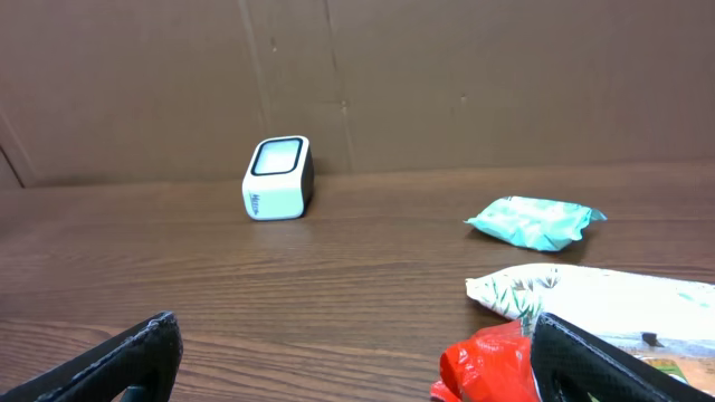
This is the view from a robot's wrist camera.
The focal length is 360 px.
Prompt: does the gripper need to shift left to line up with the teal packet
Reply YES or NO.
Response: NO.

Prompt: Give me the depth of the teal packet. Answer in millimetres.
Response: Around 394 millimeters.

